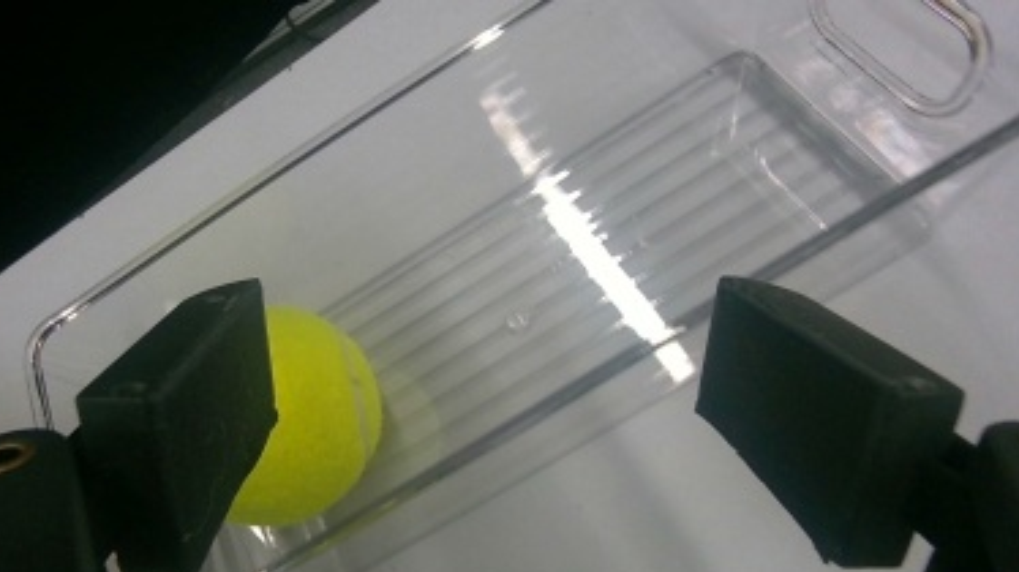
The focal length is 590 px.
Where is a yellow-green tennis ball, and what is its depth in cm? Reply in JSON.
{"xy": [311, 415], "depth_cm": 16.1}
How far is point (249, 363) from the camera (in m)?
0.091
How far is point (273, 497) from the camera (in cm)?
16.3
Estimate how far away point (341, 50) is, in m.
0.281
